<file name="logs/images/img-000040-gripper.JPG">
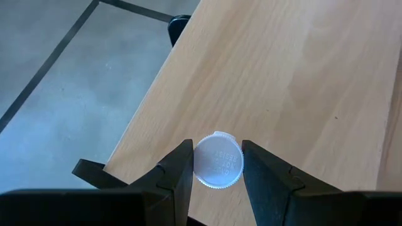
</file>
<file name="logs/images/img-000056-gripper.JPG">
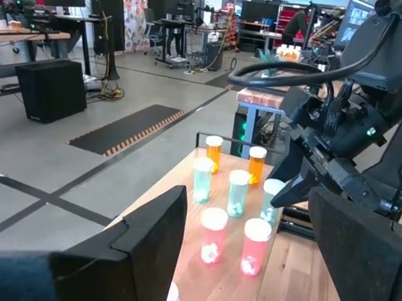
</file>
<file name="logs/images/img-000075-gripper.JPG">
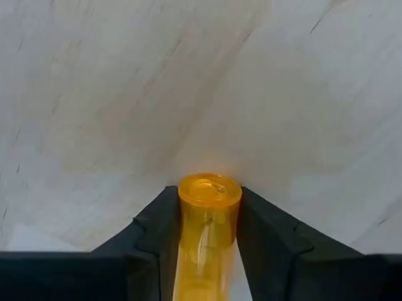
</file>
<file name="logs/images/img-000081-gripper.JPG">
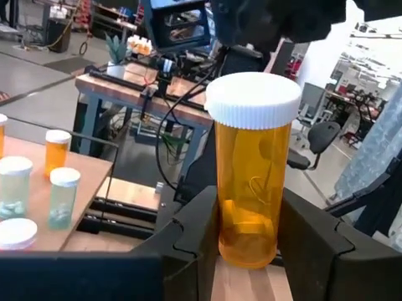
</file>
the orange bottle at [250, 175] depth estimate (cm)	8.1
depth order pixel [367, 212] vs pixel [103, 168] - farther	pixel [367, 212]
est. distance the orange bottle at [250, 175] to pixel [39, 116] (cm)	323.1
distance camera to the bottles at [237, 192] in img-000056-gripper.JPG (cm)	36.1
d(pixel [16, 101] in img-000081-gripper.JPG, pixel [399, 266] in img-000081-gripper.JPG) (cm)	360.3
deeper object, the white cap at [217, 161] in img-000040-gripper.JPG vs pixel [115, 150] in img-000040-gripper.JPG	pixel [115, 150] in img-000040-gripper.JPG
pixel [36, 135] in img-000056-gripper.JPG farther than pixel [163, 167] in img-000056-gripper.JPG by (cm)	48.6
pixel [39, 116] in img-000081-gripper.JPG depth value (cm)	285.7
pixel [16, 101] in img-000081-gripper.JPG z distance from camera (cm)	301.7
